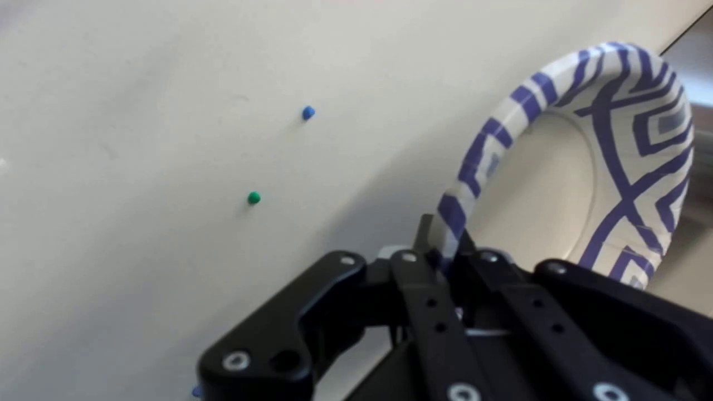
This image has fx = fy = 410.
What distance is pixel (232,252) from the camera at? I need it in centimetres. That's 21.9 cm.
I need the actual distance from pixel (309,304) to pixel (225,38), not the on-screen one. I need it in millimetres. Roughly 133 mm in a straight line.
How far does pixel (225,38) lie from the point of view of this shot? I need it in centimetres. Roughly 18.0 cm from the viewpoint.
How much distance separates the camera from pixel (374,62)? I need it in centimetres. Pixel (374,62) sits about 22.5 cm away.
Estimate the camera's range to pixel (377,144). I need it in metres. Estimated at 0.248 m.
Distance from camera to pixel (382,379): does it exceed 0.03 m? Yes.
